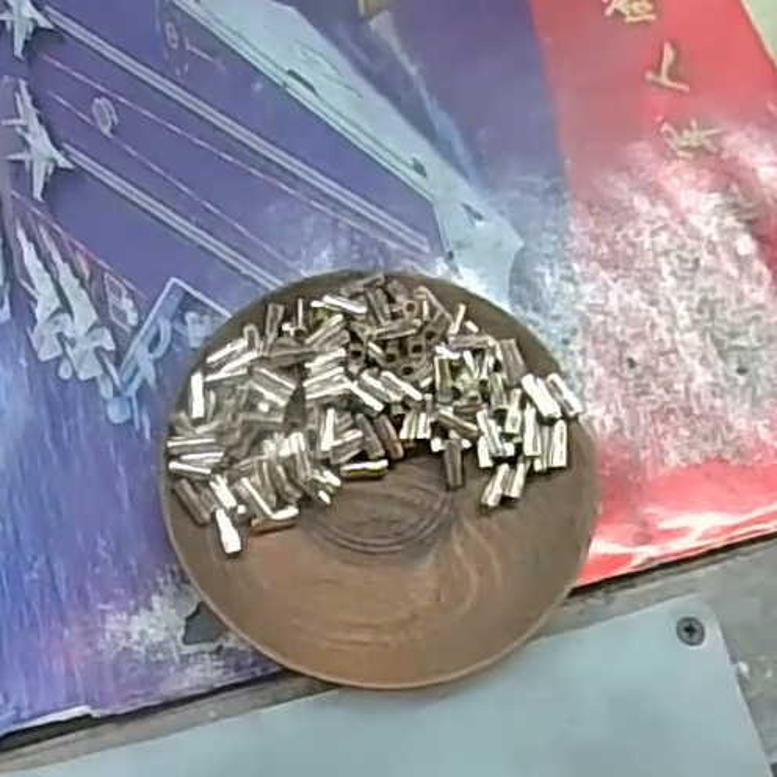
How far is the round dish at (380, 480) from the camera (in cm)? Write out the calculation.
Endpoints: (160, 480), (599, 480)
Real span ~ 12.5 cm
Apparent span = 599 - 160 = 439 px
Focal length ~ 940 px
Distance = focal length * real span / apparent span = 940 * 12.5 / 439 = 26.8 cm
